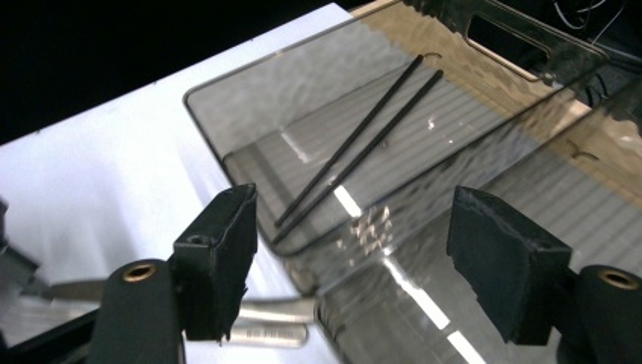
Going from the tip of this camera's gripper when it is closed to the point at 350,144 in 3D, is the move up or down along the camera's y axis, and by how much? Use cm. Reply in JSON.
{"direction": "up", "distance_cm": 4.2}

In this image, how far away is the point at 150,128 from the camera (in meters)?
0.330

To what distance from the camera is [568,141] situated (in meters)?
0.220

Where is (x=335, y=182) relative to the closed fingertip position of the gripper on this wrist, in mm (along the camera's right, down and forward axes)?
(4, -9, 159)

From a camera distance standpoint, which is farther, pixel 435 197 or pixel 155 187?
pixel 155 187

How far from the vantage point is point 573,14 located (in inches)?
45.61

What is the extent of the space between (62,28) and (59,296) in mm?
330

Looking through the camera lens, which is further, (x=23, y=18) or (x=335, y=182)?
(x=23, y=18)

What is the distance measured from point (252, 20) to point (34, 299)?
41.9 centimetres

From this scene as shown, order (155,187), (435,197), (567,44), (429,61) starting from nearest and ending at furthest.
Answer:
(435,197)
(567,44)
(155,187)
(429,61)

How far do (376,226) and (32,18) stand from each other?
18.70 inches

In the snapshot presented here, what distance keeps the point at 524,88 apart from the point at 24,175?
466 millimetres

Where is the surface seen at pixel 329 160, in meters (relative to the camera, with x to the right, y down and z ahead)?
(0.008, -0.020, 0.283)

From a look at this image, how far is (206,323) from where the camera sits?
70mm

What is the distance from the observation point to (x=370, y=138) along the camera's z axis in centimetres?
29.5

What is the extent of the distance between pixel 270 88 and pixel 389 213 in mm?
156

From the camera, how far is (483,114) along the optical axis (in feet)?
0.976

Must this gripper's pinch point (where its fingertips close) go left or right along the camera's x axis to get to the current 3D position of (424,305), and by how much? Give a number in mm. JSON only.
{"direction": "right", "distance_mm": 59}

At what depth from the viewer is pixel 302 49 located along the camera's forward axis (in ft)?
0.876

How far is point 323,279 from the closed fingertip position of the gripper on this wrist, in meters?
0.100

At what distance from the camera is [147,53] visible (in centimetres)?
43.1

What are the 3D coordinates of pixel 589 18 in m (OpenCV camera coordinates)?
(0.932, -0.567, 1.128)

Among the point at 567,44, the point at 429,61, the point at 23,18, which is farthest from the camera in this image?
the point at 23,18

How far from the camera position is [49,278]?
249 mm

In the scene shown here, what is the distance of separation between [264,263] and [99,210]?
0.521 ft

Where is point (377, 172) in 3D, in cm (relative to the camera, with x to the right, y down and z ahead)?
(4.8, -0.9, 27.5)

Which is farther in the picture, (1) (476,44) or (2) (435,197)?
(1) (476,44)
